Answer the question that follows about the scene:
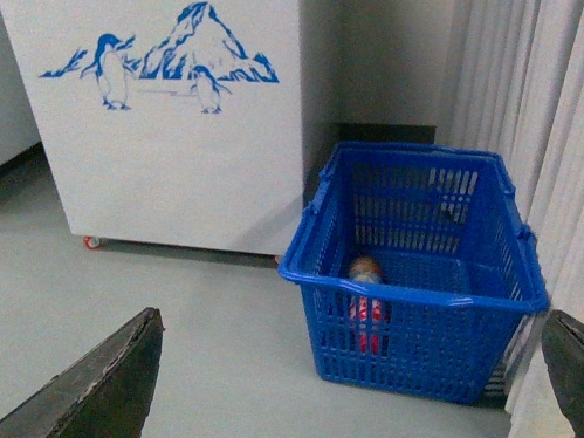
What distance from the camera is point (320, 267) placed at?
733 mm

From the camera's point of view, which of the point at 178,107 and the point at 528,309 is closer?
the point at 528,309

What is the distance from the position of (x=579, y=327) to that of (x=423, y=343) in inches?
22.76

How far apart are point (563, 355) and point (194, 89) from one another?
0.742m

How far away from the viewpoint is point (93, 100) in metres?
0.806

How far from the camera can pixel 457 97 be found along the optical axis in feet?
3.839

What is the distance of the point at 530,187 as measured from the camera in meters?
0.632

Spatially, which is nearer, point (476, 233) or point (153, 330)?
point (153, 330)

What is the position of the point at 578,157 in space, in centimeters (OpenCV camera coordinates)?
(29.9, -6.4, 47.2)

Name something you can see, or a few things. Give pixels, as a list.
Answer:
- drink [364, 273]
- blue basket [404, 286]

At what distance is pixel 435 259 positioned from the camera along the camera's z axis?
3.108 ft

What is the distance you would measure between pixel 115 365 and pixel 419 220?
90.1 centimetres

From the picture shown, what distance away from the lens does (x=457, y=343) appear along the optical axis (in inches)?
24.17

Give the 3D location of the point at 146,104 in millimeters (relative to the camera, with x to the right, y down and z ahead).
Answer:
(-243, -191, 791)

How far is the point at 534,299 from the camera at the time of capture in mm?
521

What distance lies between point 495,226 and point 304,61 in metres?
0.406

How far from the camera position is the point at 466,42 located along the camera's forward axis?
1.110 m

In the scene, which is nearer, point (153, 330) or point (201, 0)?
point (153, 330)
